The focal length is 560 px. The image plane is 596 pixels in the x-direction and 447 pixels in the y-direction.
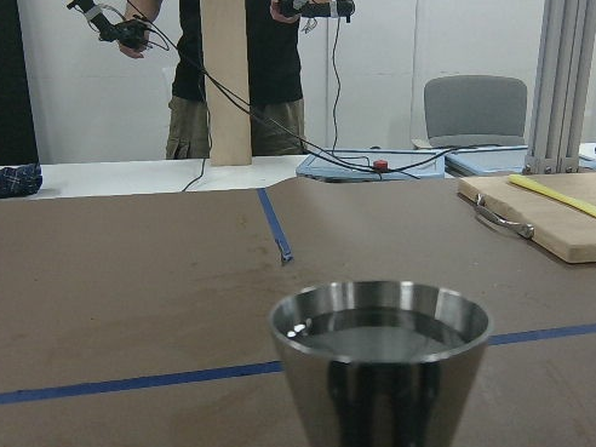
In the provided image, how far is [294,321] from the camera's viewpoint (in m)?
0.216

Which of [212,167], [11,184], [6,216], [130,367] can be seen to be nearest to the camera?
[130,367]

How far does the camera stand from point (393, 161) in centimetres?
119.9

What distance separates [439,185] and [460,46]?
2193mm

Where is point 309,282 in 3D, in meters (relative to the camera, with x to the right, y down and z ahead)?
(0.009, 0.047, 0.443)

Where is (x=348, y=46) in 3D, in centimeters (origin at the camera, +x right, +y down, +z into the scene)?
(23.0, -81.0, 256.2)

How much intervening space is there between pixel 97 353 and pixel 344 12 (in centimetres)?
114.9

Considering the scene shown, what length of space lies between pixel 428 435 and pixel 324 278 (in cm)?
28.1

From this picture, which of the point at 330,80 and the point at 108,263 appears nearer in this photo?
the point at 108,263

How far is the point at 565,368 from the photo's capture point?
0.321 m

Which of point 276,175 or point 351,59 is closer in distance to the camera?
point 276,175

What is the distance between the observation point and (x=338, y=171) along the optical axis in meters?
1.114

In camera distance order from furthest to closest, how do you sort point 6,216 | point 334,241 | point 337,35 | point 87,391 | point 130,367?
1. point 337,35
2. point 6,216
3. point 334,241
4. point 130,367
5. point 87,391

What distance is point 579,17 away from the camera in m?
0.680

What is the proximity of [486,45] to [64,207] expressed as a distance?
8.181ft

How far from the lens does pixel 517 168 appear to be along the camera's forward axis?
3.649 feet

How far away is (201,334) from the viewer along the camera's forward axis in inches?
14.53

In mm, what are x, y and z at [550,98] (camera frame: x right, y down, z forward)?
(326, -161, 707)

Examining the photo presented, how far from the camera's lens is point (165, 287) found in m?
0.439

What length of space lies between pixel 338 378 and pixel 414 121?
2.682 m

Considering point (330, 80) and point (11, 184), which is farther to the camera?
point (330, 80)

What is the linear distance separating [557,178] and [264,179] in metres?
0.644

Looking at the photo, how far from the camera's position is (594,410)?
0.934 ft
